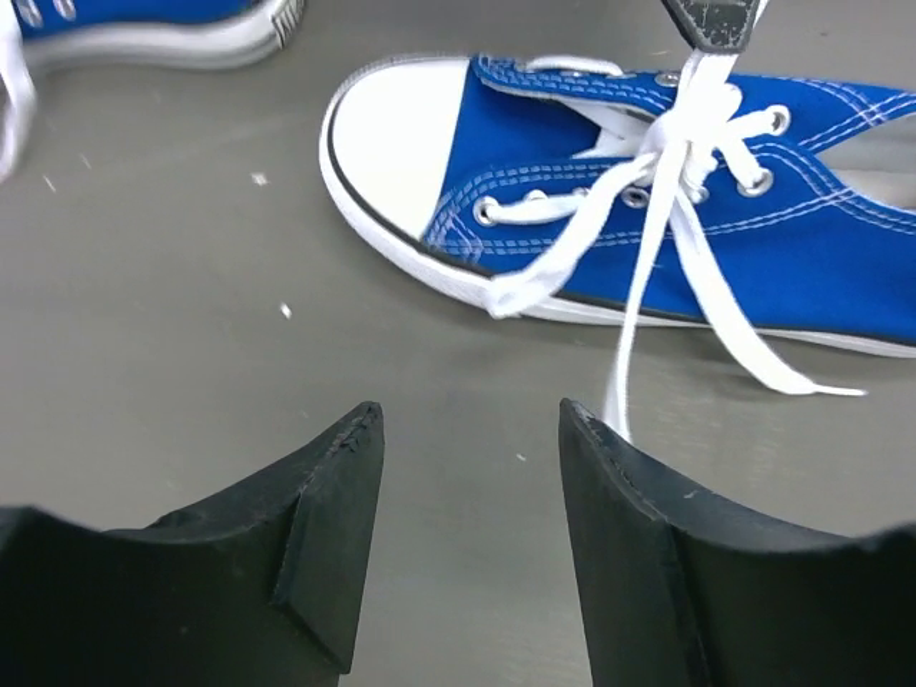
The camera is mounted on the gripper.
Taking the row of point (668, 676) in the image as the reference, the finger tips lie above it.
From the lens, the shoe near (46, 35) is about 24.9 cm away.
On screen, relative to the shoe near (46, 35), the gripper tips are lower.
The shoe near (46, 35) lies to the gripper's left.
